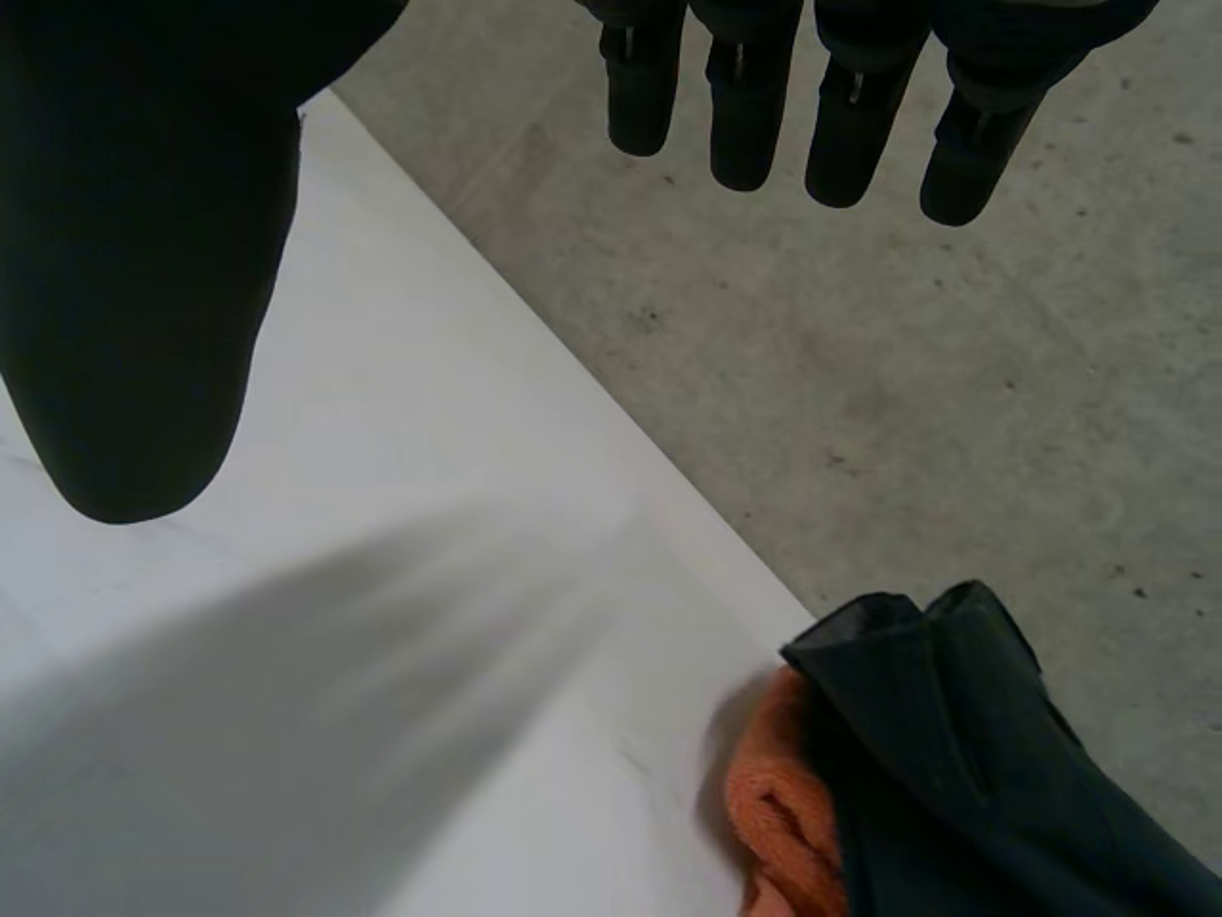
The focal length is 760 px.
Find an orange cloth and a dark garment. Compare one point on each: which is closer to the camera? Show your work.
Orange cloth: at (783, 812), depth: about 28.1 cm
Dark garment: at (974, 767), depth: about 23.3 cm
Depths: 23.3 < 28.1
Answer: dark garment
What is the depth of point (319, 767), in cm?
19.8
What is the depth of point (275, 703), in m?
0.202
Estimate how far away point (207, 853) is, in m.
0.164
